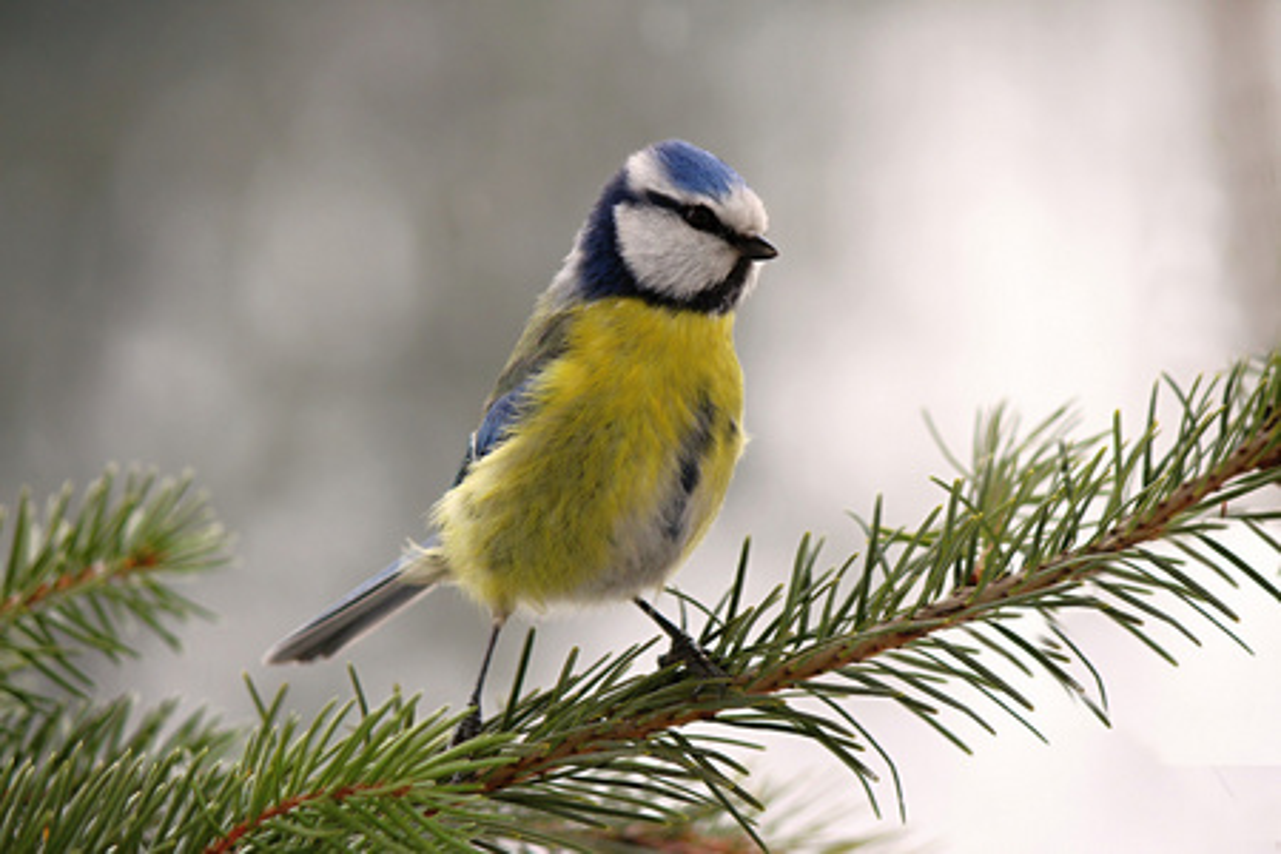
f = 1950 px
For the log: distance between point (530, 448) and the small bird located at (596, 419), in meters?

roughly 0.011 meters

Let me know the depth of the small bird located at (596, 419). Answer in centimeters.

roughly 29.3 centimeters

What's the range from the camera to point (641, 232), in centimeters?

roughly 32.5 centimeters

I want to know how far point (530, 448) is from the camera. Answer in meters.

roughly 0.295 meters

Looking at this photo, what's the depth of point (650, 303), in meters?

roughly 0.314 meters

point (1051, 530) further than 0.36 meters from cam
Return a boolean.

false

